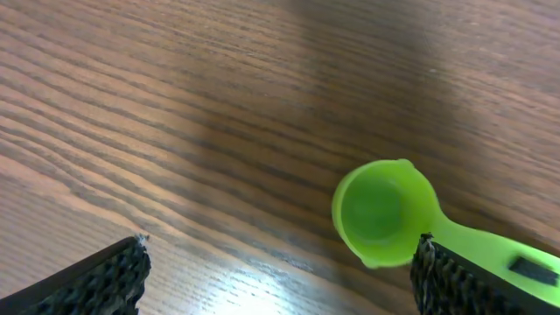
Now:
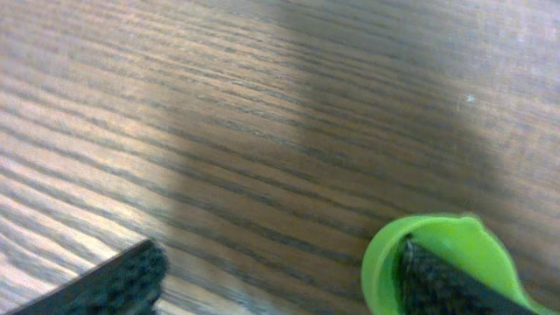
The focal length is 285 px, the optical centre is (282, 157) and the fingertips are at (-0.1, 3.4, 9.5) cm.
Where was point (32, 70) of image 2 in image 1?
[81, 42]
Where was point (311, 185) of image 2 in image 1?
[307, 136]
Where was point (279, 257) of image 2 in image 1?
[282, 190]
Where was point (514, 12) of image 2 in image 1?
[471, 1]
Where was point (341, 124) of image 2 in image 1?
[332, 89]
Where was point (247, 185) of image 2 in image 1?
[257, 135]
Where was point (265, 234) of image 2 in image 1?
[272, 173]
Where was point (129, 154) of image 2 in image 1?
[164, 110]
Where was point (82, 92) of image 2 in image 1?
[124, 61]
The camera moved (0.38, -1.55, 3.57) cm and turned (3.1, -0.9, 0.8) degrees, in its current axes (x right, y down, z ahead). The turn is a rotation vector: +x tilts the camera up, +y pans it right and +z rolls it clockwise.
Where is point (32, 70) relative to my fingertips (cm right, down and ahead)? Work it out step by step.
Same point in image 1: (81, 42)
Lens distortion: small
With the camera's turn undone = (81, 42) rotated by (-3.1, 0.9, -0.8) degrees = (90, 63)
Parallax in x = 90 - 32 = 58 px
Pixels from centre = 90 - 282 = -192 px
Depth = (focal length * move right - pixels from centre * move ahead) / parallax = (285 * 0.38 - (-192) * 3.57) / 58 = (108.3 - (-685.44)) / 58 = 793.74 / 58 = 13.7 cm
Right of the camera ~ -12.2 cm
Down from the camera ~ -4.3 cm
Offset = (right, down, depth) - fingertips = (-12.2, -4.3, 13.7) - (-0.1, 3.4, 9.5) = (-12.1, -7.7, 4.2) cm
Between the fingers? no
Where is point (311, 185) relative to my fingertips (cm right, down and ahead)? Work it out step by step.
Same point in image 1: (307, 136)
Lens distortion: small
With the camera's turn undone = (307, 136) rotated by (-3.1, 0.9, -0.8) degrees = (311, 151)
Parallax in y = 151 - 185 = -34 px
Pixels from centre = 151 - 157 = -6 px
Depth = (focal length * move down - pixels from centre * move ahead) / parallax = (285 * (-1.55) - (-6) * 3.57) / (-34) = (-441.75 - (-21.42)) / (-34) = -420.33 / (-34) = 12.4 cm
Right of the camera = (x - centre x) * depth / focal length = (311 - 282) * 12.4 / 285 = 1.3 cm
Down from the camera = (y - centre y) * depth / focal length = (185 - 157) * 12.4 / 285 = 1.2 cm
Offset = (right, down, depth) - fingertips = (1.3, 1.2, 12.4) - (-0.1, 3.4, 9.5) = (1.4, -2.2, 2.9) cm
Between the fingers? no
